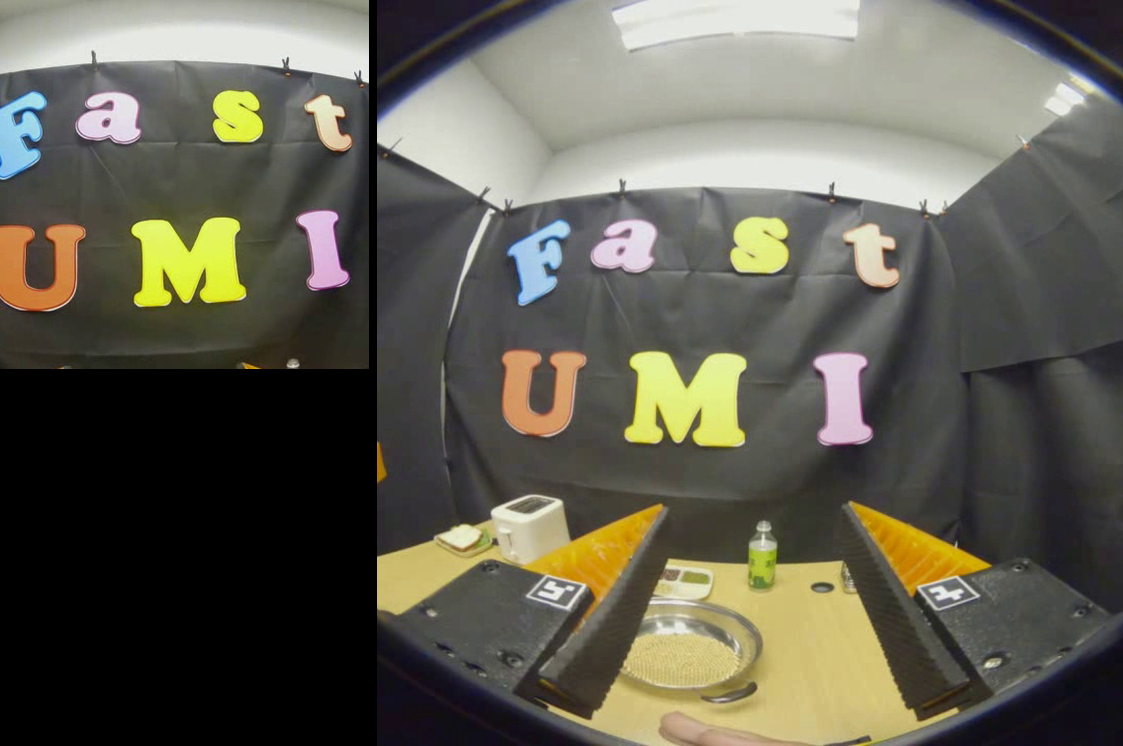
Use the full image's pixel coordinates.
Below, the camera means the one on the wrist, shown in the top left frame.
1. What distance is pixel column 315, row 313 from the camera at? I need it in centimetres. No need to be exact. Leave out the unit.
86
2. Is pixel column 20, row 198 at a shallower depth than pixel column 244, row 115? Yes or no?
yes
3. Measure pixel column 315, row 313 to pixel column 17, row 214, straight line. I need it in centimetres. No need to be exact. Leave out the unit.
100
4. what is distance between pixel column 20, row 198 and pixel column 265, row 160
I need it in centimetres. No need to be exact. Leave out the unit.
81
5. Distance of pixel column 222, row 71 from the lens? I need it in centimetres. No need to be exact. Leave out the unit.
117
